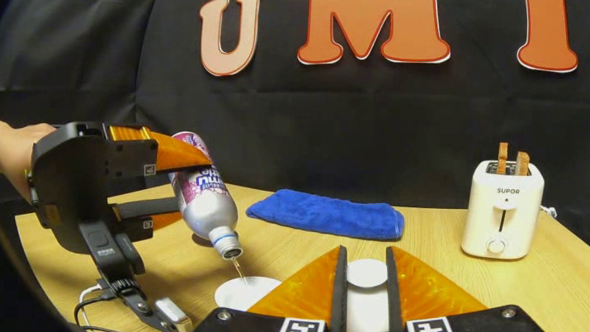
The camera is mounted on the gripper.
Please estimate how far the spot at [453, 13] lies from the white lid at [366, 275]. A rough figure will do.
Approx. 0.57 m

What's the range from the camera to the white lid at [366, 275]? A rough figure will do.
Approx. 0.12 m

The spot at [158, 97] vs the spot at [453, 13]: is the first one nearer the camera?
No

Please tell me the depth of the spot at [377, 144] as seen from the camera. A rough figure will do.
Approx. 0.58 m

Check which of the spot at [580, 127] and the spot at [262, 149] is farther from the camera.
The spot at [262, 149]

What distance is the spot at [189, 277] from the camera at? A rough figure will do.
Approx. 0.37 m

